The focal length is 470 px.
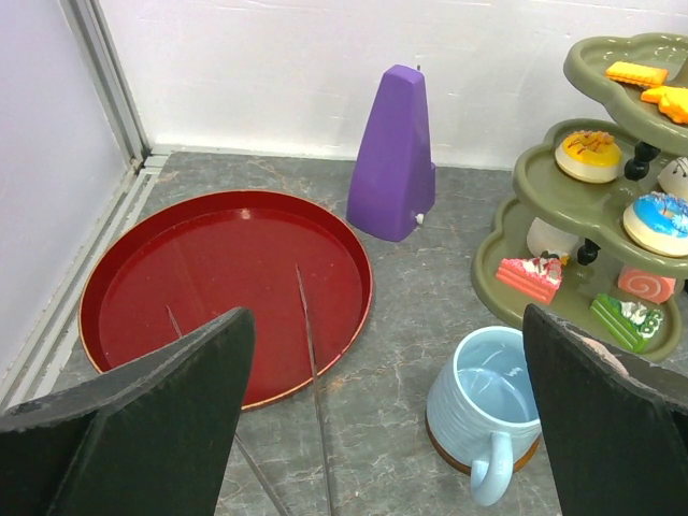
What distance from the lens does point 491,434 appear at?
343 mm

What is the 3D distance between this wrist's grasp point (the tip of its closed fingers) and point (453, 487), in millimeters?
317

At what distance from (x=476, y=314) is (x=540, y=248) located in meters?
0.114

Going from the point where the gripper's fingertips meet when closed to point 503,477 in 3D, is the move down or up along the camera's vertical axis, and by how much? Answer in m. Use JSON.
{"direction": "down", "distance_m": 0.140}

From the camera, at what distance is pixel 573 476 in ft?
0.339

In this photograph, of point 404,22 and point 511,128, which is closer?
point 404,22

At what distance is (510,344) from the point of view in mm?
401

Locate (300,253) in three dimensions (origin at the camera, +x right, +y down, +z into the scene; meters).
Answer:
(-0.052, -0.006, 0.581)

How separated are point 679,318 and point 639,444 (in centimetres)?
53.7

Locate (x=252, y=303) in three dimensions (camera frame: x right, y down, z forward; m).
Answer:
(-0.100, 0.051, 0.530)

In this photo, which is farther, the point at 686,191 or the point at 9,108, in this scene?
the point at 9,108

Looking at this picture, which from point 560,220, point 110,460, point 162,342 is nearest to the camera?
point 110,460

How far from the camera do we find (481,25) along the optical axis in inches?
22.90

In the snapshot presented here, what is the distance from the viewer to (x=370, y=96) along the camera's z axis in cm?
66.2

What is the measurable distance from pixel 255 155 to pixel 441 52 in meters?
0.305

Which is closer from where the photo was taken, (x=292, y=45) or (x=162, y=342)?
(x=162, y=342)

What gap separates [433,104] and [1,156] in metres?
0.514

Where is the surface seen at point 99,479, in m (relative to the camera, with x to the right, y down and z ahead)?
(-0.037, 0.034, 0.074)

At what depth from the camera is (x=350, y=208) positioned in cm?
59.9

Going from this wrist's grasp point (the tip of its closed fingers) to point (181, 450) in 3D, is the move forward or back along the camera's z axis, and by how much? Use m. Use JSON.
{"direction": "back", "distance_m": 0.048}

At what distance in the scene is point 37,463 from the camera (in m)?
0.062

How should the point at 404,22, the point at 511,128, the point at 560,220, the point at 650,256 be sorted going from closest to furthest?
the point at 650,256 → the point at 560,220 → the point at 404,22 → the point at 511,128

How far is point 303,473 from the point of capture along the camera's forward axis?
1.337 feet

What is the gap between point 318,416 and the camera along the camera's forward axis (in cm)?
43.7

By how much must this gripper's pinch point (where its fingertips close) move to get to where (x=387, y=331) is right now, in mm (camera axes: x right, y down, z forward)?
(34, 61, 356)

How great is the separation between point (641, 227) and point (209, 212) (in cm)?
49.4

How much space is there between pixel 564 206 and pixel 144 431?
42.8cm
